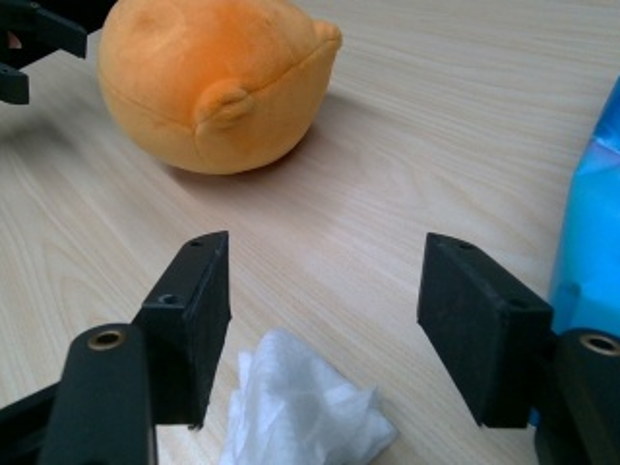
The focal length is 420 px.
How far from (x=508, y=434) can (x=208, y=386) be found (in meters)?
0.12

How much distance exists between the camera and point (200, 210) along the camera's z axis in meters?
0.26

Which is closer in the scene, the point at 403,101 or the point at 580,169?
the point at 580,169

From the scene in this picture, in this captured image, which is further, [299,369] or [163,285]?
[299,369]

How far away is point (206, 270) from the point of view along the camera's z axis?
8.3 centimetres

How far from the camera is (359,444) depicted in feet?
0.45

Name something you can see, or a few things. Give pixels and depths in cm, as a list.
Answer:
- tissue (301,407): 13.9 cm

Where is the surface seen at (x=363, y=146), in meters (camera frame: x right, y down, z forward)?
(0.033, -0.055, 0.271)

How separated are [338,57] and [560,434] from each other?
344 millimetres

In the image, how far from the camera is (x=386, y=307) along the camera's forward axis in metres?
0.19

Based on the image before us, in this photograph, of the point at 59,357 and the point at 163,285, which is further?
the point at 59,357

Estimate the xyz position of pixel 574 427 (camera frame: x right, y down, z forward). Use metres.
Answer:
(0.039, 0.029, 0.064)

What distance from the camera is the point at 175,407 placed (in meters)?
0.07

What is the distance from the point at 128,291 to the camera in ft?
0.73

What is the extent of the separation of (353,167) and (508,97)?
0.371ft

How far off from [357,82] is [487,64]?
9.2 centimetres

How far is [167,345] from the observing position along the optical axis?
0.227 ft

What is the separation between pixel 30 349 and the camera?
0.21 m
